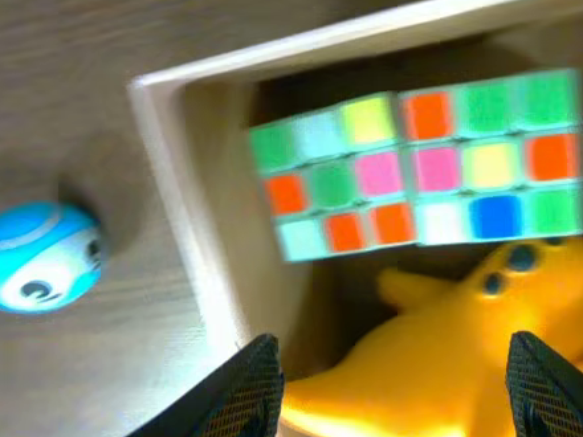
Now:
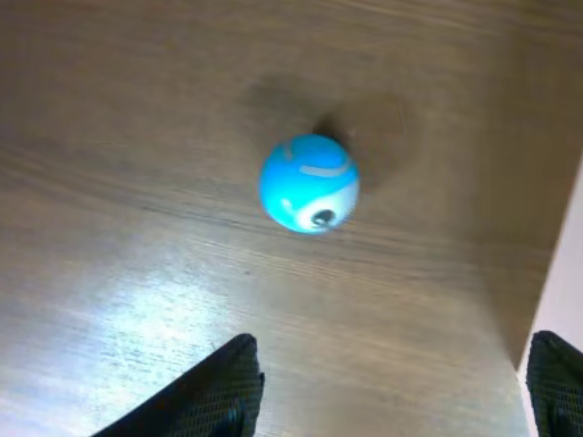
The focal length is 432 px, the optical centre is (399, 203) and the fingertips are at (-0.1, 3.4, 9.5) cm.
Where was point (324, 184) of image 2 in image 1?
[21, 254]
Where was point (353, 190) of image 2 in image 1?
[74, 247]
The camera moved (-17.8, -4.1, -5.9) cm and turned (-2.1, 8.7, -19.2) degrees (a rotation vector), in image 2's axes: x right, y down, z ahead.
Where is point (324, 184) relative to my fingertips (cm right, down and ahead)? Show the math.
In image 1: (21, 254)
Lens distortion: small
Corrected for the turn = (21, 254) rotated by (2.1, -8.7, 19.2) degrees = (-106, 85)
Disparity in x = -106 - 324 = -430 px
Pixels from centre = -106 - 399 = -505 px
Depth = (focal length * move right - pixels from centre * move ahead) / disparity = (432 * (-17.8) - (-505) * (-5.9)) / (-430) = (-7689.6 - 2979.5) / (-430) = -10669.1 / (-430) = 24.8 cm
Right of the camera = (x - centre x) * depth / focal length = (324 - 399) * 24.8 / 432 = -4.3 cm
Down from the camera = (y - centre y) * depth / focal length = (184 - 203) * 24.8 / 432 = -1.1 cm
Offset = (right, down, depth) - fingertips = (-4.3, -1.1, 24.8) - (-0.1, 3.4, 9.5) = (-4.2, -4.5, 15.3) cm
Between the fingers? no
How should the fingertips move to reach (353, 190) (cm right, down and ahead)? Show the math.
In image 1: (74, 247)
Lens distortion: small
Corrected for the turn = (74, 247) rotated by (2.1, -8.7, 19.2) degrees = (-36, 99)
Disparity in x = -36 - 353 = -389 px
Pixels from centre = -36 - 399 = -435 px
Depth = (focal length * move right - pixels from centre * move ahead) / disparity = (432 * (-17.8) - (-435) * (-5.9)) / (-389) = (-7689.6 - 2566.5) / (-389) = -10256.1 / (-389) = 26.4 cm
Right of the camera = (x - centre x) * depth / focal length = (353 - 399) * 26.4 / 432 = -2.8 cm
Down from the camera = (y - centre y) * depth / focal length = (190 - 203) * 26.4 / 432 = -0.8 cm
Offset = (right, down, depth) - fingertips = (-2.8, -0.8, 26.4) - (-0.1, 3.4, 9.5) = (-2.7, -4.2, 16.9) cm
Between the fingers? no
